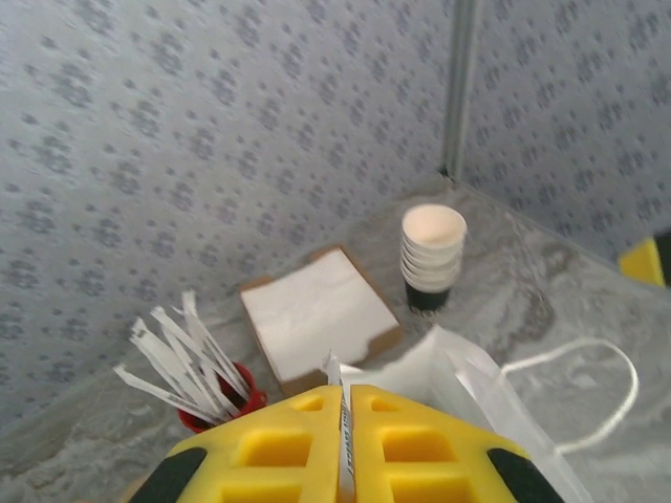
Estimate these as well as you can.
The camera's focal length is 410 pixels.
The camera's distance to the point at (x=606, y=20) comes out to 605 mm.
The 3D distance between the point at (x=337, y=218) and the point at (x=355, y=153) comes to 146 mm.
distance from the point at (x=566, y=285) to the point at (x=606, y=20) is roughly 420 mm
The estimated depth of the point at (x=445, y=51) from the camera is 814 mm.
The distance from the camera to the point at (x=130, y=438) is 606 mm.
